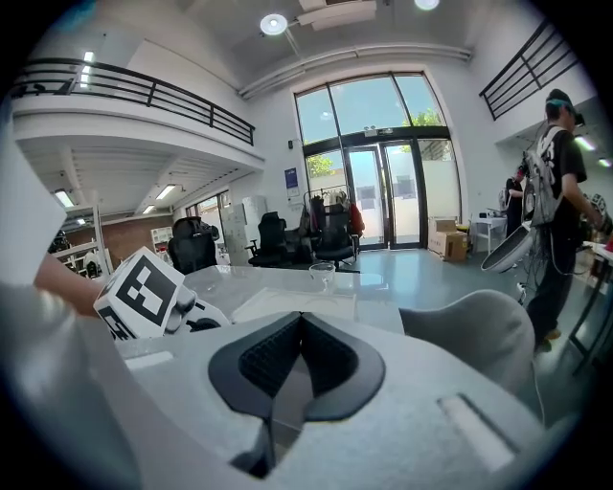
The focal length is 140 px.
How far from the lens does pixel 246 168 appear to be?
3187 millimetres

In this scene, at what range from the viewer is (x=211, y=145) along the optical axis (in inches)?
81.49

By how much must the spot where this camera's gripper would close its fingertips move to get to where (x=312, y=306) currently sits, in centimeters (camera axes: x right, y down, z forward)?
(2.5, 8.5, 18.8)

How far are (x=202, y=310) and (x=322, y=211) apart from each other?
287.8 cm

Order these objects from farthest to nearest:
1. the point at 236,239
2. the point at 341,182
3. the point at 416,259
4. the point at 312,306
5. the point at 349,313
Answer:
the point at 236,239, the point at 341,182, the point at 416,259, the point at 312,306, the point at 349,313

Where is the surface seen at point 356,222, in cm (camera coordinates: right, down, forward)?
(101.1, -38.6, 267.8)

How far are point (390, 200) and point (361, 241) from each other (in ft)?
3.676

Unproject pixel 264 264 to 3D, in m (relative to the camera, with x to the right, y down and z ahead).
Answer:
(-0.577, 0.324, 2.065)

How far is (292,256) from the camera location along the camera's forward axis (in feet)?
9.413

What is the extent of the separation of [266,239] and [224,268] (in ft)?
5.924

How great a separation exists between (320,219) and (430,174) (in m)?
2.652

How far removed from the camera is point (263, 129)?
3.194 meters

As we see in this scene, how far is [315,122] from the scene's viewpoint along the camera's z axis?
2963 mm

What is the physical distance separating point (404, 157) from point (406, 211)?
1.189 metres

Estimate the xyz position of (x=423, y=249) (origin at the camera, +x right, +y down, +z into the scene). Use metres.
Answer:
(2.603, 0.148, 2.626)

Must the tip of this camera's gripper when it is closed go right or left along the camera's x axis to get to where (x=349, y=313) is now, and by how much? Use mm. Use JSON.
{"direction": "right", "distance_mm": 92}

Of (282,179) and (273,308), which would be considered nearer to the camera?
(273,308)

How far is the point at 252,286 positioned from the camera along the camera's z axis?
23.53 inches

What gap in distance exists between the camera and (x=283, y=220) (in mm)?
2405

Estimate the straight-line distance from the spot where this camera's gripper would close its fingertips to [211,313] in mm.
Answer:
154

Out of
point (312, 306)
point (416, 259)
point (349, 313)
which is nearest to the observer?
point (349, 313)

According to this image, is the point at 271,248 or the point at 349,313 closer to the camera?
the point at 349,313

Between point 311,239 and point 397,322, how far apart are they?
291.6 cm

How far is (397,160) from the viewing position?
2.577m

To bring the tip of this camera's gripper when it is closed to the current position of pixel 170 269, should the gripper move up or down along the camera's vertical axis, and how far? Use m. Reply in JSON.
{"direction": "up", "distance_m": 0.022}

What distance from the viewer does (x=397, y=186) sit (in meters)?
2.695

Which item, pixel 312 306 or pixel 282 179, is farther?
pixel 282 179
